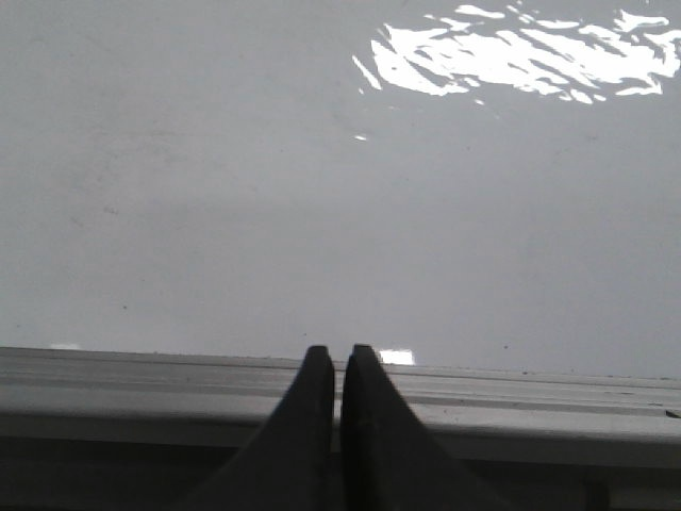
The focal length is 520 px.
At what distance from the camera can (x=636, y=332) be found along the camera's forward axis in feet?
0.548

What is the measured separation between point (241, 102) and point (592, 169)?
4.74 inches

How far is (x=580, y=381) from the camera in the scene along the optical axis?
0.166 meters

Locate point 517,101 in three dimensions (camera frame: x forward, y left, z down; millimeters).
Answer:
(181, -61, -46)

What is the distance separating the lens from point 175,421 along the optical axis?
158mm

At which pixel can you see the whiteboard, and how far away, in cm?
[266,191], 17.6 cm

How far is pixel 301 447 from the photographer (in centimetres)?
7.4

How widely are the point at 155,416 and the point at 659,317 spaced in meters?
0.159

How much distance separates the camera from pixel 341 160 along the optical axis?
177mm

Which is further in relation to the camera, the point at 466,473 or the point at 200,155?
the point at 200,155

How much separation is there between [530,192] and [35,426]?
171 mm

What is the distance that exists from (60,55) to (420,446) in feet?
0.585

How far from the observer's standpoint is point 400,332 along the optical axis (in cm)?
16.8

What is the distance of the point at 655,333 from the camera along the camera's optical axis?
0.167 meters

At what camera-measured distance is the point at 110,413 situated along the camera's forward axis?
0.518 ft

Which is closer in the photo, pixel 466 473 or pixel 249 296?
pixel 466 473

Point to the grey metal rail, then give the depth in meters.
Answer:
[161,388], 0.164 meters

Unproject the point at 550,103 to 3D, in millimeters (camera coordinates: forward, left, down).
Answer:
(181, -72, -45)

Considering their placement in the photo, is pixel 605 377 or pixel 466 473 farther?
pixel 605 377
